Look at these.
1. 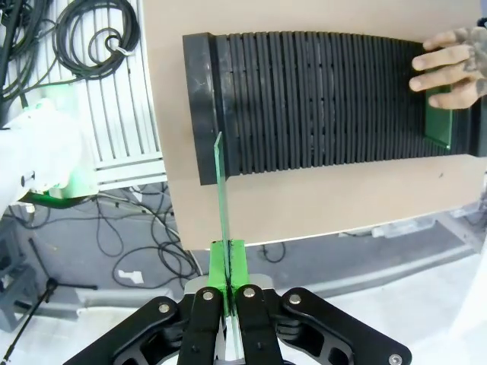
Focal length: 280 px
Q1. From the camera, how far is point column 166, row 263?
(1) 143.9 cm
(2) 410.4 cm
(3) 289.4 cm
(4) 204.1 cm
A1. 1

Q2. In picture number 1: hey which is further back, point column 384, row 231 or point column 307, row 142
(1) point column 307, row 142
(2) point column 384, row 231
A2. 2

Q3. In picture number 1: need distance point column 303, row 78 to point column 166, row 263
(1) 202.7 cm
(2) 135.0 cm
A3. 2

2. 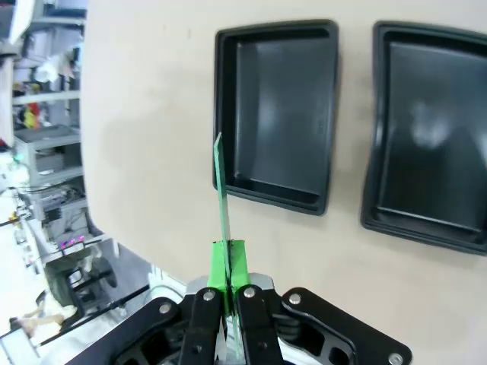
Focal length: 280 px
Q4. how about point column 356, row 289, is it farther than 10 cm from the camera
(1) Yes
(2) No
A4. 1

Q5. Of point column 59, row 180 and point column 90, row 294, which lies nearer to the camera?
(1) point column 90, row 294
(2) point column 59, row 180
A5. 2

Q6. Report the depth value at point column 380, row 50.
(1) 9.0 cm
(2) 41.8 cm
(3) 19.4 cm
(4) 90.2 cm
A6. 3

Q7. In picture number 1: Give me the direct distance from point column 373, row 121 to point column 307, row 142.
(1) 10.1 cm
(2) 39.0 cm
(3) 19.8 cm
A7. 1

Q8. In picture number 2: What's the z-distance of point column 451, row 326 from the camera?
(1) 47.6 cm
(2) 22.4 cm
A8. 2

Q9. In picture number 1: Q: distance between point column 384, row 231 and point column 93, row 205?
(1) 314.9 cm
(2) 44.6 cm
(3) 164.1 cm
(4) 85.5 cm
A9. 3

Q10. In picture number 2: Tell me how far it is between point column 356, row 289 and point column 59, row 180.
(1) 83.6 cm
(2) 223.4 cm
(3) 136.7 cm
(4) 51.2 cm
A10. 2

